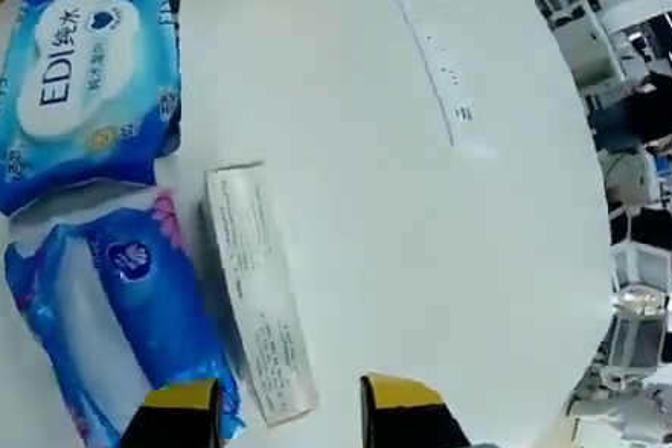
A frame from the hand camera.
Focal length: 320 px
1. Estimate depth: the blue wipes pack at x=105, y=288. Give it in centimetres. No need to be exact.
11 cm.
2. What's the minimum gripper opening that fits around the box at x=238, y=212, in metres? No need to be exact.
0.03 m.
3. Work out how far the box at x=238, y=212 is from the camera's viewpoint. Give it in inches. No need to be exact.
5 in.
